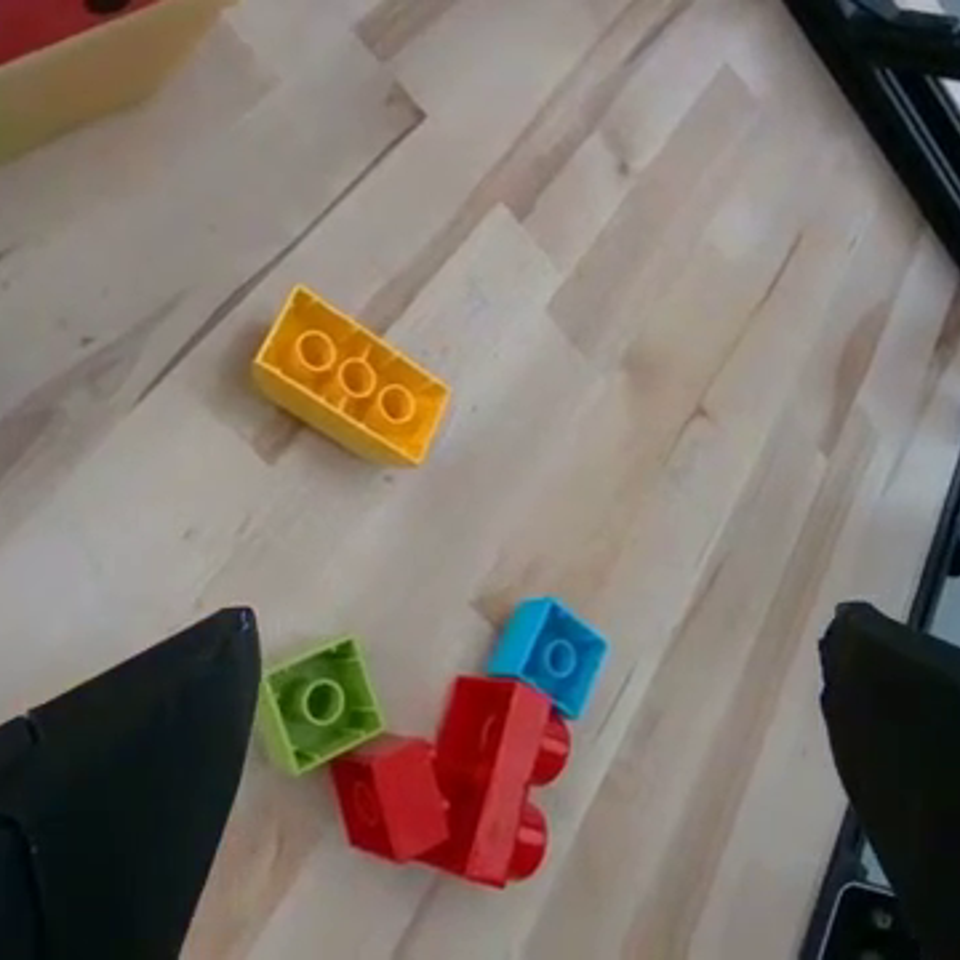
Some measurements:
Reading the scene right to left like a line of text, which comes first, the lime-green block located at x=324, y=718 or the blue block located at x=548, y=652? The blue block.
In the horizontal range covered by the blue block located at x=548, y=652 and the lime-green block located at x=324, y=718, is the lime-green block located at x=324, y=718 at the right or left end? Left.
